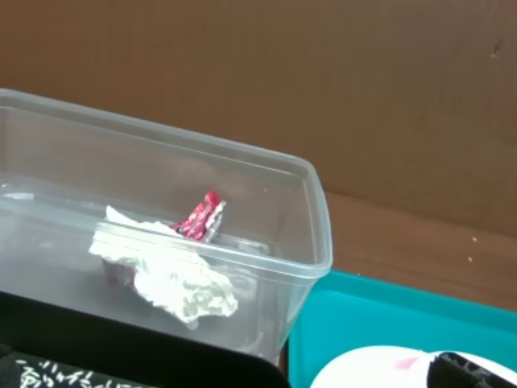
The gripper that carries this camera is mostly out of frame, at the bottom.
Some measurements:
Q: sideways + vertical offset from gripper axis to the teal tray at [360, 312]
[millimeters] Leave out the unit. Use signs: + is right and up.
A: 124, -178
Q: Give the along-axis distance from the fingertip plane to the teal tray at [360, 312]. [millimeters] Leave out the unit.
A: 245
